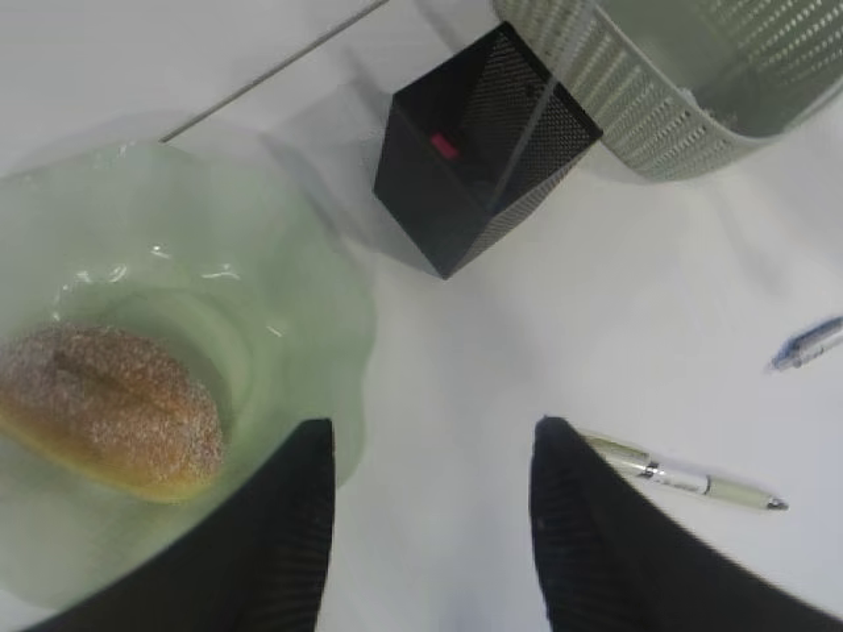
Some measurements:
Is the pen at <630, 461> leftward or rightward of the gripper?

right

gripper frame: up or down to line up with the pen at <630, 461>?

down

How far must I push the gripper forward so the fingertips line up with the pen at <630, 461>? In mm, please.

218 mm

